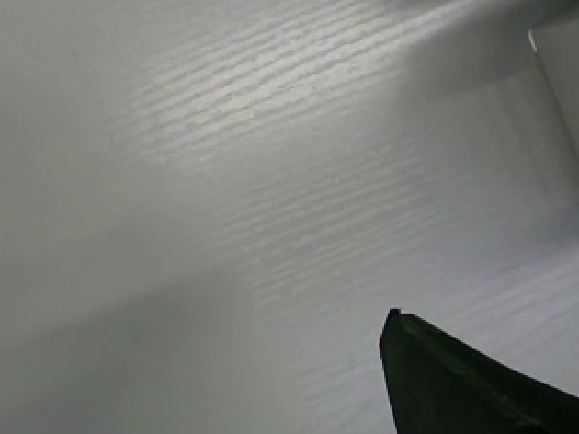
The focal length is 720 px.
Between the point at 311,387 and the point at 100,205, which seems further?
the point at 311,387

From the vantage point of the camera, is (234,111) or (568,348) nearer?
(234,111)

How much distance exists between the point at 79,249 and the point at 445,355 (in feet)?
0.430

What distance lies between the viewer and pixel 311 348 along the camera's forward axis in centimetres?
24.0

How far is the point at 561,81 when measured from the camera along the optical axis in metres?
0.248

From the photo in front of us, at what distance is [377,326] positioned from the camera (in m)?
0.247

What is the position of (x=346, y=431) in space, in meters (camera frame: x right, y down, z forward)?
(0.019, 0.073, 0.247)

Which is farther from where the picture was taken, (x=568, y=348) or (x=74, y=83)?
(x=568, y=348)

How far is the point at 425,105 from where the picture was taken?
24.3 centimetres

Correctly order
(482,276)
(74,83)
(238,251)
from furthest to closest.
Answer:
(482,276), (238,251), (74,83)

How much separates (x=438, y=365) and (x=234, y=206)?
0.119 meters

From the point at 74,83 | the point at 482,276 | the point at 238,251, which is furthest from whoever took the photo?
the point at 482,276

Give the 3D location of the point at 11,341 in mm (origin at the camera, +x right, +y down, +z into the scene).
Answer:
(-85, 38, 211)

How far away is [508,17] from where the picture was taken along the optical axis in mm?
249

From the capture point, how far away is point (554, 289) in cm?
26.5

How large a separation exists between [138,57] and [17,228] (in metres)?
0.063

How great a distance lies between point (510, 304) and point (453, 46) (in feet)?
0.298

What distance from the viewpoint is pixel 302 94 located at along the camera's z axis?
0.231m

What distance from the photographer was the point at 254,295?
233 mm

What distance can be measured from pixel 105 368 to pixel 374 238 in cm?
9.7

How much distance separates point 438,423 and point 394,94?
0.141m

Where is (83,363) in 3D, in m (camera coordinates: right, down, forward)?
(-0.064, 0.046, 0.218)

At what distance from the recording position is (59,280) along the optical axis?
21.4 centimetres
